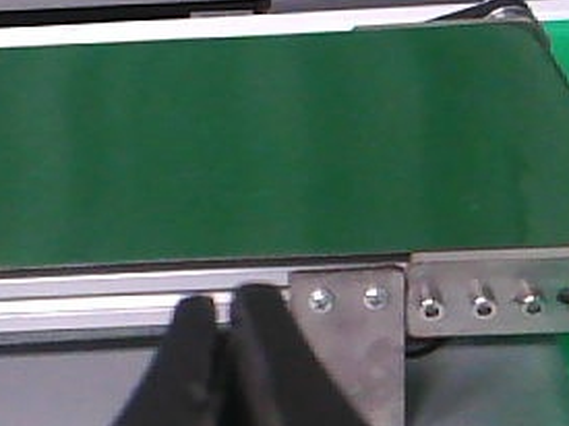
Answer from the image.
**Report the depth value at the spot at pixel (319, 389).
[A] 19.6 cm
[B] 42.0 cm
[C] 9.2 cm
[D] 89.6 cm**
C

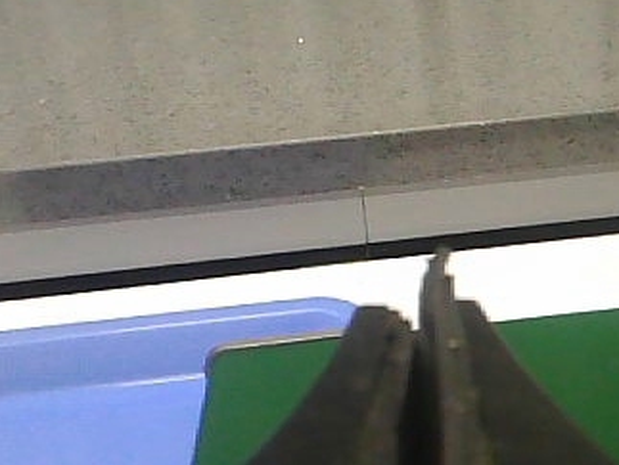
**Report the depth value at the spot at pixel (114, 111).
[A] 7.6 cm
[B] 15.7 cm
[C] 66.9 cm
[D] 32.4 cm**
C

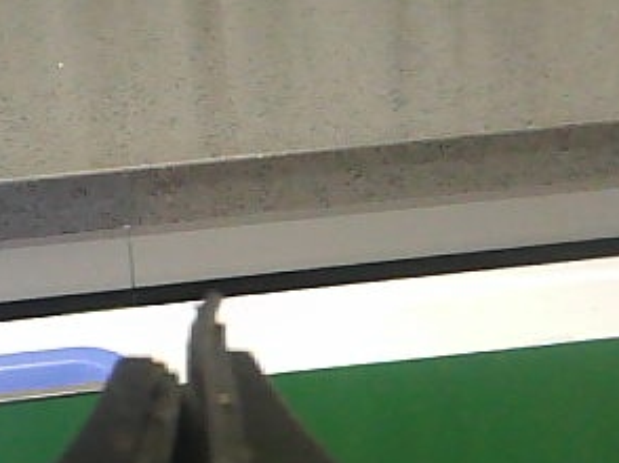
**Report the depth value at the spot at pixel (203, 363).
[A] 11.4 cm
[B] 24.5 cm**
A

